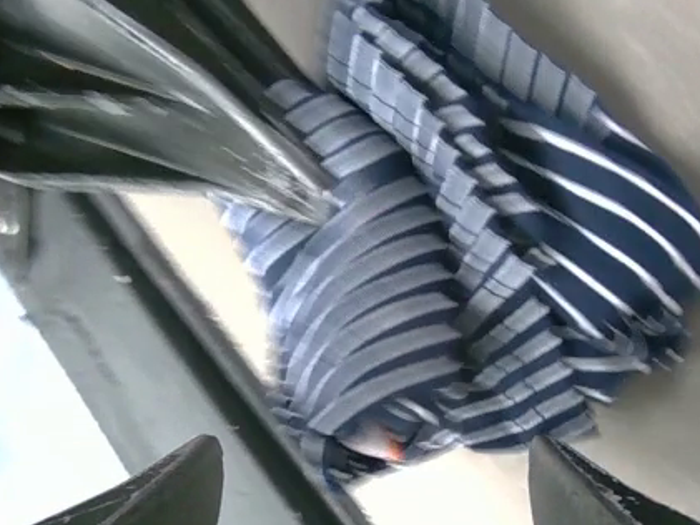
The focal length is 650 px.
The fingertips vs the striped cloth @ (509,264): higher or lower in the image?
Lower
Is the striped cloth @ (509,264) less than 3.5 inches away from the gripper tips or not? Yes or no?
Yes
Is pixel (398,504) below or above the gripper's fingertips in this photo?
Below
